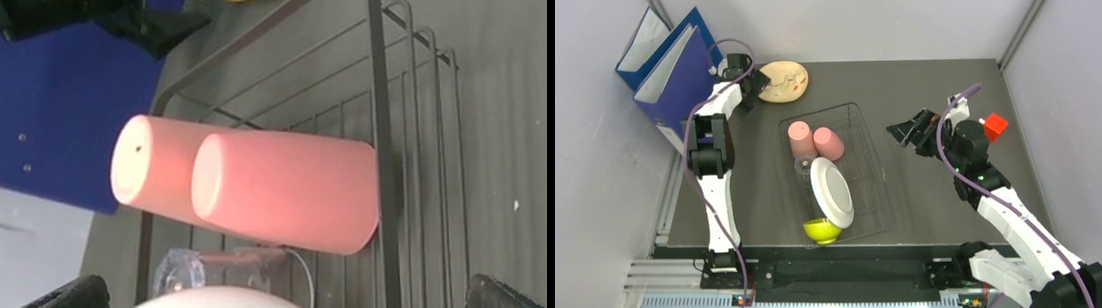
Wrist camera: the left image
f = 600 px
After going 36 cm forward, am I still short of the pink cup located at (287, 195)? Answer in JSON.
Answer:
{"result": false}
